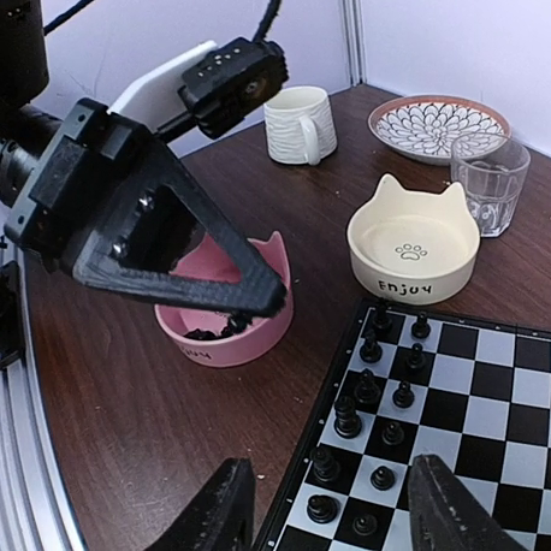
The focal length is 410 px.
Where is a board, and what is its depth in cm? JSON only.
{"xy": [502, 394], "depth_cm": 27.5}
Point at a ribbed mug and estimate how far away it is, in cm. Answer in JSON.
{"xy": [295, 124], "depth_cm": 52.1}
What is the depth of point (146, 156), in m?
0.15
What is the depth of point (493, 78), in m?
0.57
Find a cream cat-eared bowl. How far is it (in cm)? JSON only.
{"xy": [413, 258], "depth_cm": 39.6}
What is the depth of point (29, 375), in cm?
34.3
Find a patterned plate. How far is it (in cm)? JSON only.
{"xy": [438, 124], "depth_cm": 60.3}
